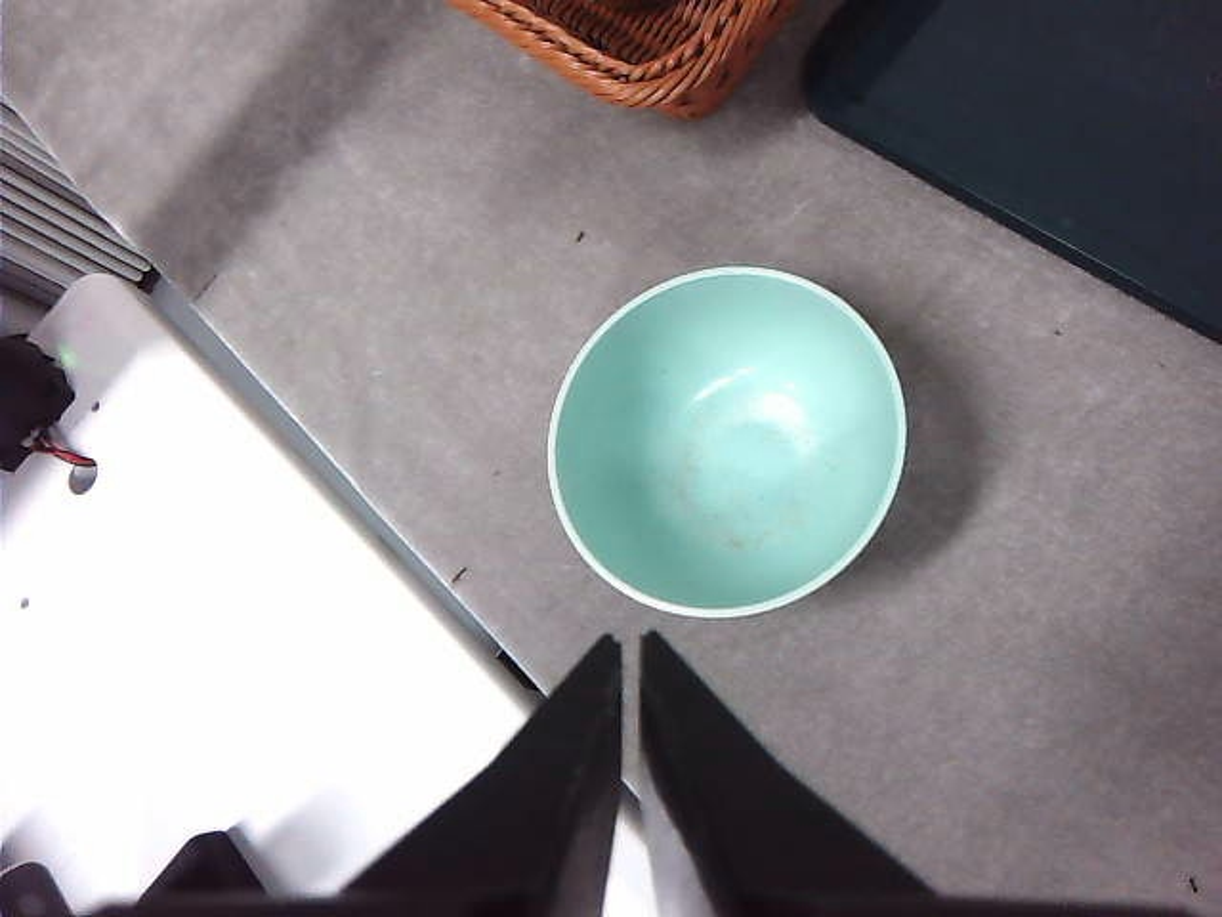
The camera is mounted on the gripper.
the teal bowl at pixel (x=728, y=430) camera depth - 34 cm
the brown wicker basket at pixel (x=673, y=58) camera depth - 31 cm
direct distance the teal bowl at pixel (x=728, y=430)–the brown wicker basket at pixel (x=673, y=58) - 14 cm
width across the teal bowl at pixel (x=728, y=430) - 12 cm
